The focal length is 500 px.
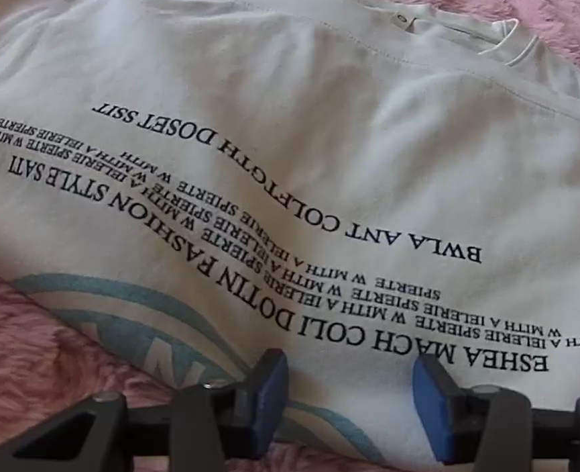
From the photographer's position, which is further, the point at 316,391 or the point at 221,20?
the point at 221,20

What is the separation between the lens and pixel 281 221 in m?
0.18

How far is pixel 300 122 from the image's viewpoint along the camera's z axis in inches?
8.48

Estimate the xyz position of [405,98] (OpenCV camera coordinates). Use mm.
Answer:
(55, -68, 235)

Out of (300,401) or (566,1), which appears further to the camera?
(566,1)

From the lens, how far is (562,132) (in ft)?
0.82

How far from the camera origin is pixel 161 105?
0.652 ft

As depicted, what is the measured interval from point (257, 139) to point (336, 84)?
5.7 centimetres

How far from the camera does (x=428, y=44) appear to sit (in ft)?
0.96

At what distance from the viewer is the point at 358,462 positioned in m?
0.13

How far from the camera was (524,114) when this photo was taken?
0.825 feet

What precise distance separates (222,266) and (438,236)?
0.08m

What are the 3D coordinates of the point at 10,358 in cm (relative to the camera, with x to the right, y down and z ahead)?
(-8.6, 3.6, 13.2)

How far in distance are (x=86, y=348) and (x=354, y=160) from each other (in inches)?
5.11

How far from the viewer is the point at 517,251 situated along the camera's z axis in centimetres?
18.9

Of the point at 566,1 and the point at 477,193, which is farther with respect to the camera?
the point at 566,1

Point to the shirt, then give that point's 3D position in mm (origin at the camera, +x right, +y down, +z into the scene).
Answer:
(357,144), at (29, -40, 215)
